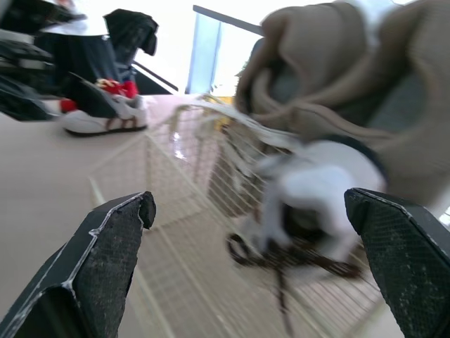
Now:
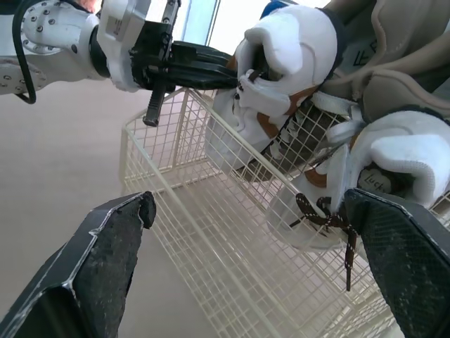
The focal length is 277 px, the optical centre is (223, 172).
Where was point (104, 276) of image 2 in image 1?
on the gripper
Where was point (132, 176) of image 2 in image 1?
hidden
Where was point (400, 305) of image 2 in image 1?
on the gripper
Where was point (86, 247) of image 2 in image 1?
on the gripper
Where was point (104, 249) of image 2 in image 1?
on the gripper
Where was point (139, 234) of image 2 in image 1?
on the gripper
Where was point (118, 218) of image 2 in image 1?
on the gripper
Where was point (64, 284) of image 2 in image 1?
on the gripper
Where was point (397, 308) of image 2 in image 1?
on the gripper
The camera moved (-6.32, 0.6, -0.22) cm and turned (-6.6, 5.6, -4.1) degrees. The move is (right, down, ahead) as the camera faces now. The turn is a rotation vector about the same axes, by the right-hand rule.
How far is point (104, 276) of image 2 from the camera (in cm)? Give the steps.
Same point in image 1: it moves with the camera, so can't triangulate
Depth ≈ 6.8 cm
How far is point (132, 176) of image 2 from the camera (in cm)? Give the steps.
Same point in image 1: hidden, so can't triangulate
Depth ≈ 34.7 cm
